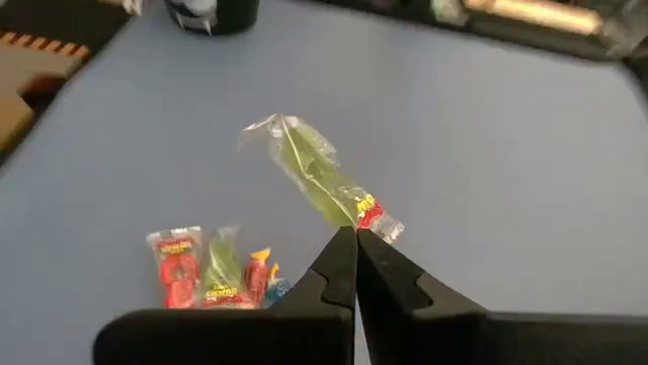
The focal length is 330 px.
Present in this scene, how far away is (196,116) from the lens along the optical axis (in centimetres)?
32.2

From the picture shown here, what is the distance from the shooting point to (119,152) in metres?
0.28

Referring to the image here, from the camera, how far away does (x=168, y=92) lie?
13.14 inches

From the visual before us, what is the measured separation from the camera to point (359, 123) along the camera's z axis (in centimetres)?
35.5

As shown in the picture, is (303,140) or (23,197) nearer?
(303,140)

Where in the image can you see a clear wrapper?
(308, 166)

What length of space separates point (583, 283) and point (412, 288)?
31.6 centimetres

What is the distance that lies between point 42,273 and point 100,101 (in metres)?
0.17

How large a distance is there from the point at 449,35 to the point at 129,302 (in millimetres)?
517

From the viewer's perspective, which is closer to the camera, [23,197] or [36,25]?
[23,197]

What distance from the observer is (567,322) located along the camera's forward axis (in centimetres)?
3.5

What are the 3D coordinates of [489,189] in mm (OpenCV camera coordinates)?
(167, 5, 333)

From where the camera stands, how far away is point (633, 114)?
0.46 m

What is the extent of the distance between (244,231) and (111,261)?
0.310ft

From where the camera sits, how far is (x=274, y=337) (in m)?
0.04

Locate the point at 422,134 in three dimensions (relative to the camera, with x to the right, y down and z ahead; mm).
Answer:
(107, -55, 362)

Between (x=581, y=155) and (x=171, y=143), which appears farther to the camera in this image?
(x=581, y=155)

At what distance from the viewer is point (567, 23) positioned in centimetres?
56.0
